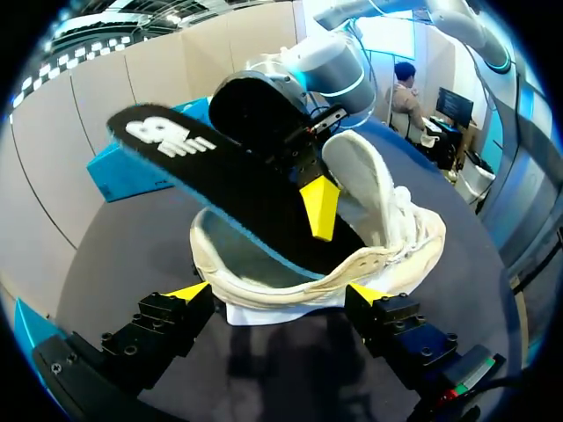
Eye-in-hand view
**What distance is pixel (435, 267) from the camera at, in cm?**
18.5

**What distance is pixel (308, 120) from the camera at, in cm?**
15.4

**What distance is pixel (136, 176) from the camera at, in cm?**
34.1

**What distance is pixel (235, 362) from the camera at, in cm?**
14.3

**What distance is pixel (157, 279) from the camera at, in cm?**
21.5

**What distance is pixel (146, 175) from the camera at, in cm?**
34.5

